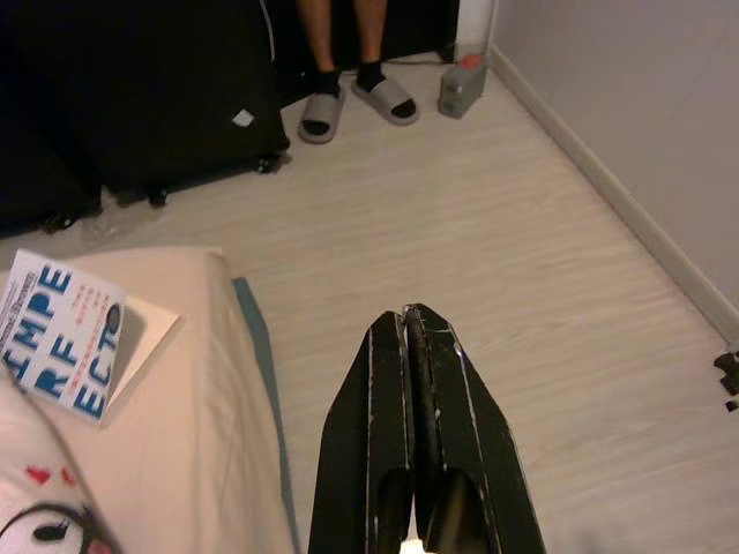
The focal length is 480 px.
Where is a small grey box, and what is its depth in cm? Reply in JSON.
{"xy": [463, 81], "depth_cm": 134.6}
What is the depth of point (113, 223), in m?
1.230
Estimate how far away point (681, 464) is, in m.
0.831
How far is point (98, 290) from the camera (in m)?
0.527
